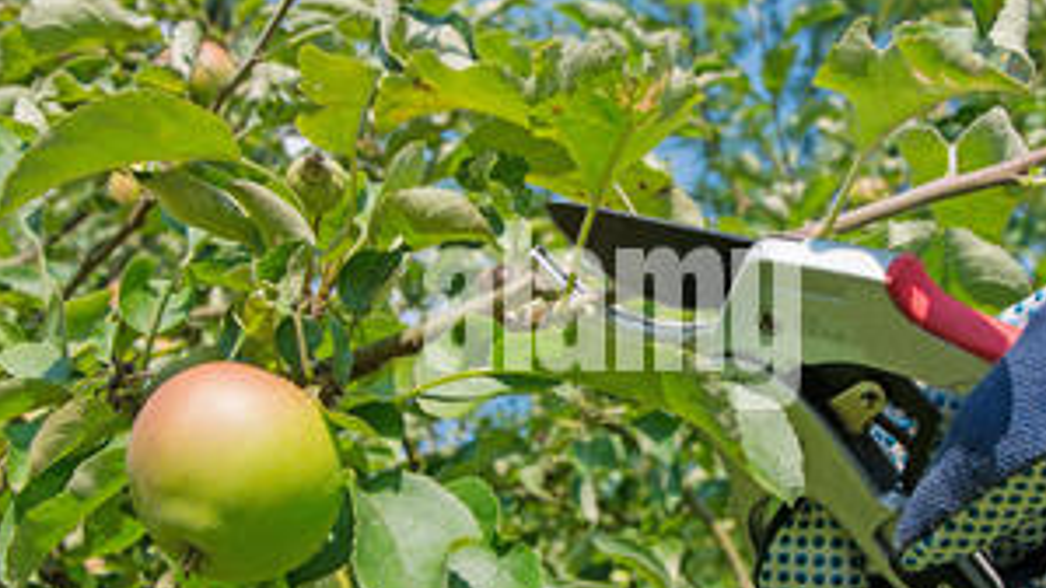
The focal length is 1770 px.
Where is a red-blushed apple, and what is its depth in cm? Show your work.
Position in the image: (236, 470)
Edges: (166, 383), (306, 558)
Apparent span = √((306 - 166)² + (558 - 383)²) = 224 px
Physical span ≈ 5.8 cm
Depth = focal length × physical span / apparent span = 1770 × 5.8 / 224 = 45.8 cm
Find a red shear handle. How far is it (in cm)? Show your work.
Position in the image: (946, 313)
Edges: (886, 271), (1005, 351)
Apparent span = √((1005 - 886)² + (351 - 271)²) = 143 px
Physical span ≈ 3.7 cm
Depth = focal length × physical span / apparent span = 1770 × 3.7 / 143 = 45.8 cm
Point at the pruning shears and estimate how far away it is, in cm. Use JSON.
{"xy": [851, 435], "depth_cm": 48.2}
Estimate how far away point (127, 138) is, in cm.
47.3
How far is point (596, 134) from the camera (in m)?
0.476
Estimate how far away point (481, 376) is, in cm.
49.3
